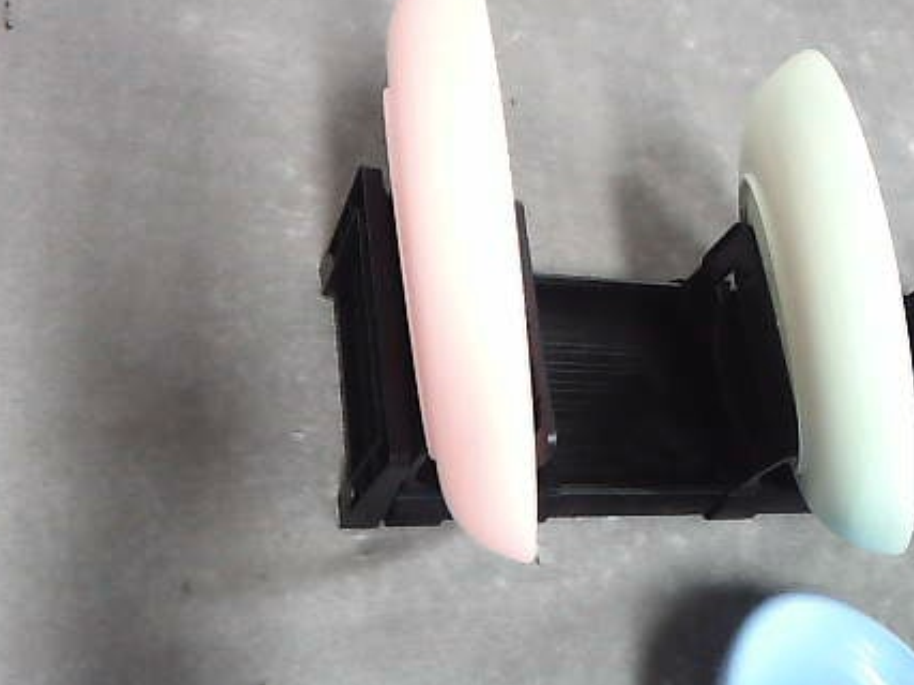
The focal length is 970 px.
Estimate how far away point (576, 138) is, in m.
0.506
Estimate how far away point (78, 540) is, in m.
0.361
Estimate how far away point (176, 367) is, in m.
0.395
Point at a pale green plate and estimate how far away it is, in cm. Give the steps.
Pixel: (827, 287)
Endpoints: (783, 66), (885, 554)
Apparent size = √((885 − 783)² + (554 − 66)²) = 499 px
True size ≈ 17.5 cm
Depth = focal length × true size ÷ apparent size = 970 × 17.5 ÷ 499 = 34.0 cm
